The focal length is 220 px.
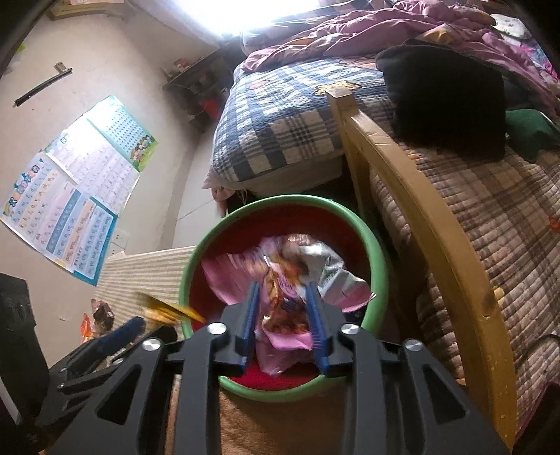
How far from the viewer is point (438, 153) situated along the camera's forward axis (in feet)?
0.860

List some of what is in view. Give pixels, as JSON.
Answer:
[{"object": "pink snack bag", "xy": [284, 315]}]

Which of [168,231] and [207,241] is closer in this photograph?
[207,241]

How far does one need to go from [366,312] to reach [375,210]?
0.264m

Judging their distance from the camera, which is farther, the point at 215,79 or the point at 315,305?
the point at 215,79

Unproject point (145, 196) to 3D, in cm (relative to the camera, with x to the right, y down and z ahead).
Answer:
(-82.3, -23.8, 110.4)

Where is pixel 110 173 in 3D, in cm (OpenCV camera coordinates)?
(-93.8, -34.8, 87.5)

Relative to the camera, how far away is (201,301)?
272mm

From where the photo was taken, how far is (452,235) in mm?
112

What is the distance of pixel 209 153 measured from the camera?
5.374 ft

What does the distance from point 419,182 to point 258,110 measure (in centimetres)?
39.0

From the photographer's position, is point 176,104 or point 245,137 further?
point 176,104

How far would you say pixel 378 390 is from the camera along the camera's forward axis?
4.6 cm

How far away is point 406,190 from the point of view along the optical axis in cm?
14.8

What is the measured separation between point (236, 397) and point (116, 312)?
15.71 inches

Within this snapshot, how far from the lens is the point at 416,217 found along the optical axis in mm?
146

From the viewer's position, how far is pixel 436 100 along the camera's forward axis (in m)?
0.219

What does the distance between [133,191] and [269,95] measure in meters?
1.002
